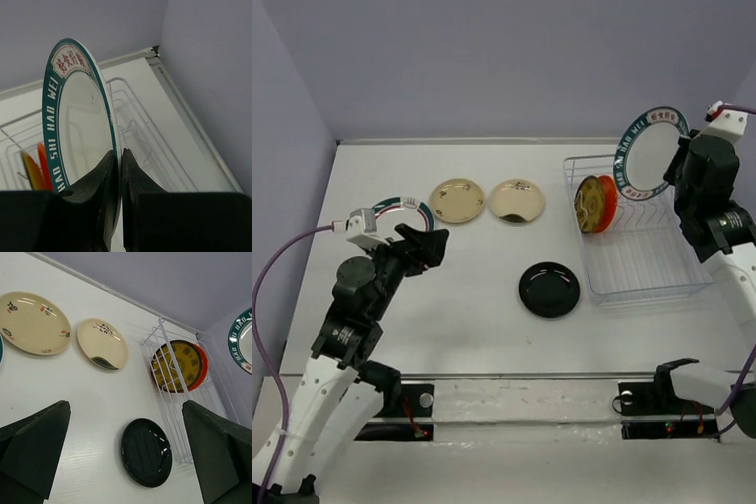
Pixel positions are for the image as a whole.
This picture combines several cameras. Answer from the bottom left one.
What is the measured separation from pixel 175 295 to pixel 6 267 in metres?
0.54

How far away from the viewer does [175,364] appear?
499 millimetres

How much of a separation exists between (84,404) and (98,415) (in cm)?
3.9

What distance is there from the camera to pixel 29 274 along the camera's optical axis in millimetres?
483

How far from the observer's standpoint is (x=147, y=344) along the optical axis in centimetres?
66.1

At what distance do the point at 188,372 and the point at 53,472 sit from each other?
1.575 ft

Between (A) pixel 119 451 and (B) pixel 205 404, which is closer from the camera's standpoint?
(A) pixel 119 451

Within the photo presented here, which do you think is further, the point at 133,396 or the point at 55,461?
the point at 133,396

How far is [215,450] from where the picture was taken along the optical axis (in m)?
0.09

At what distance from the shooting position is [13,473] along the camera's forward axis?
83 millimetres

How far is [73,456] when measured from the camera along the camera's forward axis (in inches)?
14.11

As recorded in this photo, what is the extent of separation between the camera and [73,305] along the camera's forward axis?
53.0cm

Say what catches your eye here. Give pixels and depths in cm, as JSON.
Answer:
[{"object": "orange plate", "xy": [204, 365], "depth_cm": 53.0}, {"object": "black plate", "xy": [146, 451], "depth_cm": 45.5}, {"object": "amber plate", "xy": [189, 363], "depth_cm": 55.0}]

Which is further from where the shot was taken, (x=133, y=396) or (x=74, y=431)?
(x=133, y=396)

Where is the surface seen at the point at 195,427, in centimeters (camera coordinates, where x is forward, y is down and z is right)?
(12.2, 3.0, 4.2)

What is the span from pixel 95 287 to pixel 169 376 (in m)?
0.35

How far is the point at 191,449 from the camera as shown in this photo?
12.9cm

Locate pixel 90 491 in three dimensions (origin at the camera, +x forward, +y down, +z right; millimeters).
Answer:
(349, 195, -61)
